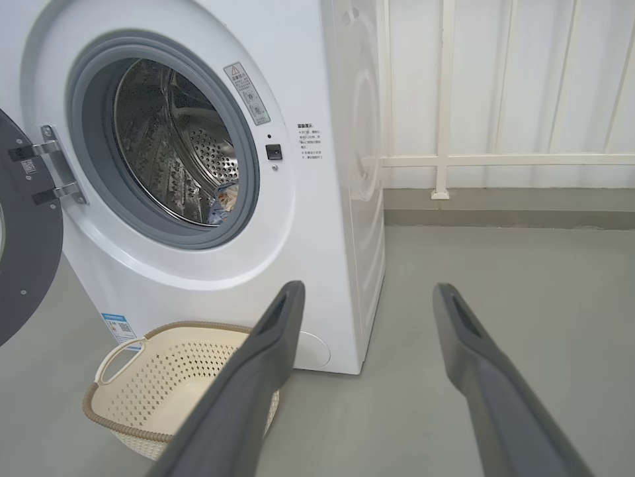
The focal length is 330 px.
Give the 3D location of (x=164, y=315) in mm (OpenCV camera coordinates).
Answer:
(-298, 152, 674)

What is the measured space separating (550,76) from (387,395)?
107.8 cm

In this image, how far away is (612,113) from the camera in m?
0.907

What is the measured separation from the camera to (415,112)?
42.66 inches

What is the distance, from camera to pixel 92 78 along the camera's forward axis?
484mm

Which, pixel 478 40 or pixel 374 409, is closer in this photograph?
pixel 374 409

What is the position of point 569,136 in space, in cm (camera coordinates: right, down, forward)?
(85.7, -34.9, 99.1)

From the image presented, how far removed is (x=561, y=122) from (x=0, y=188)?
137.1 centimetres

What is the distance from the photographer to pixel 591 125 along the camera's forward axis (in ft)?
3.140

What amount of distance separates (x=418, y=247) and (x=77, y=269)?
872 millimetres

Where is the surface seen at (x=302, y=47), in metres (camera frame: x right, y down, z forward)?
(-0.017, -0.219, 0.372)

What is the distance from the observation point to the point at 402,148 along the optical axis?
1148mm

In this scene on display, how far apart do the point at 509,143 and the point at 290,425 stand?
1.092m

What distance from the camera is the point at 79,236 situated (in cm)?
62.9

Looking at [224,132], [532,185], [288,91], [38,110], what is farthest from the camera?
[532,185]

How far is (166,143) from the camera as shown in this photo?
76.8 centimetres

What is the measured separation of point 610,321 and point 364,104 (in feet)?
2.314

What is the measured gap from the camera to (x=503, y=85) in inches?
37.98

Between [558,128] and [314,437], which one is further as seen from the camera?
[558,128]

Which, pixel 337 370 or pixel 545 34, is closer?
pixel 337 370

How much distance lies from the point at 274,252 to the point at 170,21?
0.332m

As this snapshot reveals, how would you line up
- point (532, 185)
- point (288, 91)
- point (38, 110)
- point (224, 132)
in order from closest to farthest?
point (288, 91) < point (38, 110) < point (224, 132) < point (532, 185)

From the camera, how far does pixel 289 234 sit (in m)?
0.497
